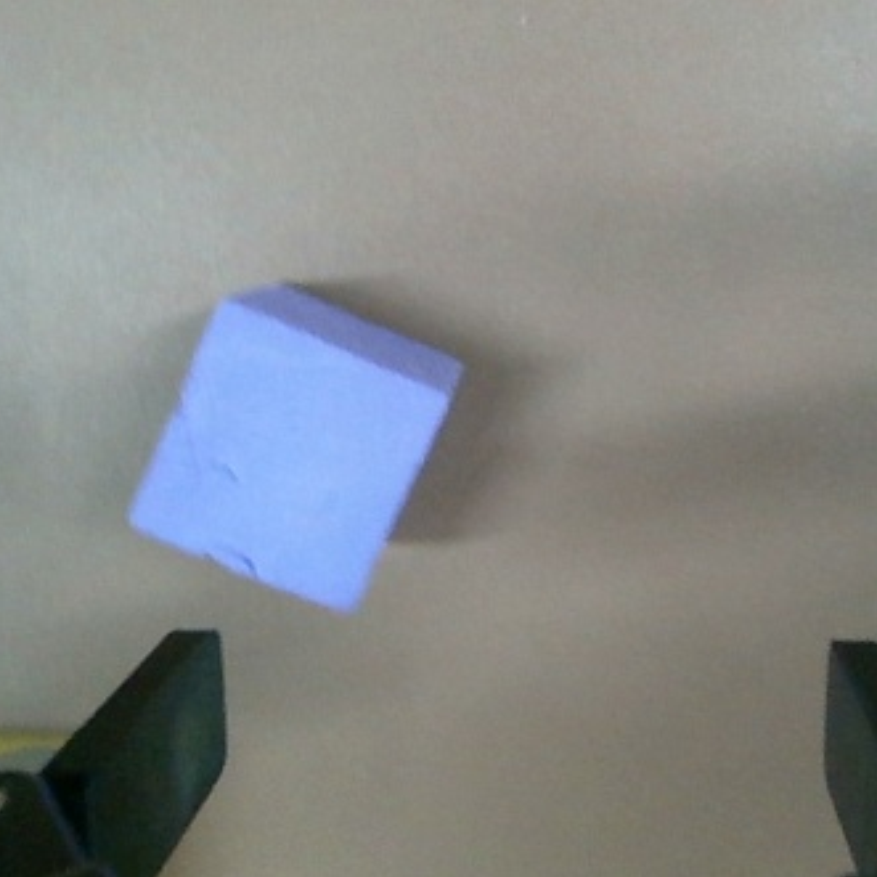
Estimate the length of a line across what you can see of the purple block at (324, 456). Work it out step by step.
True size ~ 5.9 cm
Edges: (181, 394), (409, 494)
Size in pixels = sqrt((409 - 181)**2 + (494 - 394)**2) = 249 px
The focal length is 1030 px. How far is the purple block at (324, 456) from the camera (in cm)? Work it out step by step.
Depth = focal length * true size / size in pixels = 1030 * 5.9 / 249 = 24.4 cm
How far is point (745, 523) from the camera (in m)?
0.315
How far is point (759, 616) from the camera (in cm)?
31.8
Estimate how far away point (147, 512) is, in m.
0.244
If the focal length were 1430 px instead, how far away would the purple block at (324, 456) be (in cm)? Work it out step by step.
Depth = focal length * true size / size in pixels = 1430 * 5.9 / 249 = 33.9 cm
